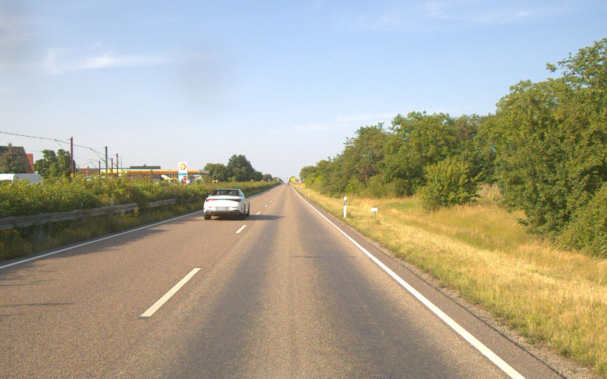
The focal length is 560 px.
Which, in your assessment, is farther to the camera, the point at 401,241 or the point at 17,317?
the point at 401,241

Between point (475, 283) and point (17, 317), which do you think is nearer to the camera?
point (17, 317)

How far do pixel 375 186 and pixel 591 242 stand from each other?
46.4 metres

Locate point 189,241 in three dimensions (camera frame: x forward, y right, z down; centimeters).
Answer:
(1574, -318, 138)

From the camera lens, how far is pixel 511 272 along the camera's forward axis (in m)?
9.98

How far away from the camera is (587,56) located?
31.1 meters

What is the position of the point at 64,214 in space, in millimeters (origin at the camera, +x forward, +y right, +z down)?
(16161, -6879, 689)

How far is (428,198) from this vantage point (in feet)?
131

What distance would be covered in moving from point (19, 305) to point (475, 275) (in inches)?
283

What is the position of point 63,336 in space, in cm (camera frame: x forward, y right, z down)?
(565, -241, 141)

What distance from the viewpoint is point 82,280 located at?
30.0 ft

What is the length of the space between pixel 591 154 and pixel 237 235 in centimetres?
1346

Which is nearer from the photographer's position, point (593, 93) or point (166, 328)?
point (166, 328)

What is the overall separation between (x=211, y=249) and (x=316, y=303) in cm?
660

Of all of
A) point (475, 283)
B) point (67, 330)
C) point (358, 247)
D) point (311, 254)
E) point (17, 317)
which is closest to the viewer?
point (67, 330)

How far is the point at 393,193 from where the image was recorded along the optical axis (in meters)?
63.5

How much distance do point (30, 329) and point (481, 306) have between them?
5.59 meters

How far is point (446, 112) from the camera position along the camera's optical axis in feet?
240

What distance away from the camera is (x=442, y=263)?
1161cm

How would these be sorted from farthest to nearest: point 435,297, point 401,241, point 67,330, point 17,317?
point 401,241 → point 435,297 → point 17,317 → point 67,330

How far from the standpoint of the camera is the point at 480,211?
3611 centimetres

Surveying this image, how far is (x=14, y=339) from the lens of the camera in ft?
18.3

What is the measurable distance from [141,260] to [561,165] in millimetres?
15678
